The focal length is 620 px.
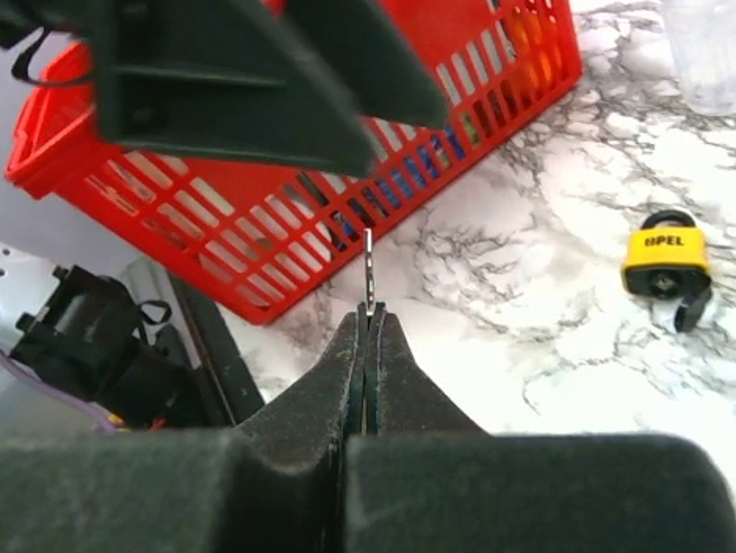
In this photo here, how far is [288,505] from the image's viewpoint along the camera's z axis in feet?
0.16

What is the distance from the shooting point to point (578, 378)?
1.208 feet

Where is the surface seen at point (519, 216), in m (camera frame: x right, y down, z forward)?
(0.121, -0.048, 0.483)

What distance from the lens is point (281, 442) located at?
0.251ft

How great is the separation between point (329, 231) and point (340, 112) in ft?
1.19

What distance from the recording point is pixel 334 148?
7.02 inches

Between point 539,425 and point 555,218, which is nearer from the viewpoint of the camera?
point 539,425

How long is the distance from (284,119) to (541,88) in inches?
16.15

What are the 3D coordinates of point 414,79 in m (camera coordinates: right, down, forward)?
(0.018, -0.077, 0.237)

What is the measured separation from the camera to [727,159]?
408mm

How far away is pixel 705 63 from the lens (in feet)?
1.35

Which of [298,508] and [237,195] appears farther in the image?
[237,195]

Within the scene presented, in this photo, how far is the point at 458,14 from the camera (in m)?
0.45

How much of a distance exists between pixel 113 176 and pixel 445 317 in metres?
0.26

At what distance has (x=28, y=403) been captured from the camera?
2.348ft

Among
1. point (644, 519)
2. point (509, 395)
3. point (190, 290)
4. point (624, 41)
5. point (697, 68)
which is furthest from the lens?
point (190, 290)

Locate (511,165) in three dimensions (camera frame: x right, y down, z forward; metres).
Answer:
(0.126, -0.098, 0.530)

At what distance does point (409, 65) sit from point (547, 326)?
22.8 centimetres

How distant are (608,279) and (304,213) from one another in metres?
0.24

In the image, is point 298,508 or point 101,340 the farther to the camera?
point 101,340

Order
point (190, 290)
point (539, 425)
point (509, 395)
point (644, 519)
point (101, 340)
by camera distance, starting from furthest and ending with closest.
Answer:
point (190, 290) → point (101, 340) → point (509, 395) → point (539, 425) → point (644, 519)

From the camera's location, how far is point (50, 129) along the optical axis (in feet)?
1.68

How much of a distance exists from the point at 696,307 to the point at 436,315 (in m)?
0.19
